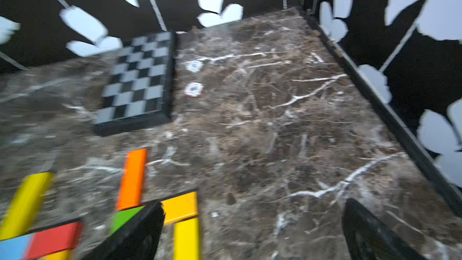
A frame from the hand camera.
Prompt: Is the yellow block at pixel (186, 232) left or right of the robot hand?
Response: left

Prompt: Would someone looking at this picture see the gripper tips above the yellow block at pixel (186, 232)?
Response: yep

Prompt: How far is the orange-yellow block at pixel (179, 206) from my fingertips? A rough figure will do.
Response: 8 inches

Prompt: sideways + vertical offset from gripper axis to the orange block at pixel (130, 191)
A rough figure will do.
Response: left by 7 inches; down by 6 inches

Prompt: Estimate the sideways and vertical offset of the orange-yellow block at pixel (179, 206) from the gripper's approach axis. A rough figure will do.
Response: left by 4 inches; down by 6 inches

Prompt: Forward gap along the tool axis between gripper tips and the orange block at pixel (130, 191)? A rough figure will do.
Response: 5 inches

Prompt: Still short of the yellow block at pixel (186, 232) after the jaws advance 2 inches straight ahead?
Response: yep

